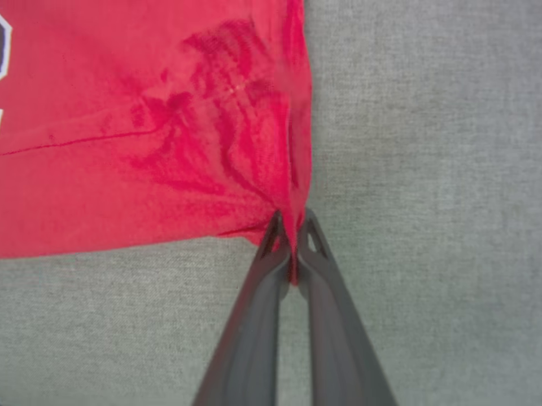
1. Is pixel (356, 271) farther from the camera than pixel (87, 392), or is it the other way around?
Pixel (87, 392).
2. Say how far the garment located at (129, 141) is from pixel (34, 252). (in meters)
About 0.073 metres.
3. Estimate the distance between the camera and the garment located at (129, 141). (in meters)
About 0.126 metres.
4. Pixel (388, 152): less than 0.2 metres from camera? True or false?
True.
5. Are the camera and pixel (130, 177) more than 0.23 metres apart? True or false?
False.
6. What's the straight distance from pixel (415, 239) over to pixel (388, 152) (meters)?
About 0.041 metres.
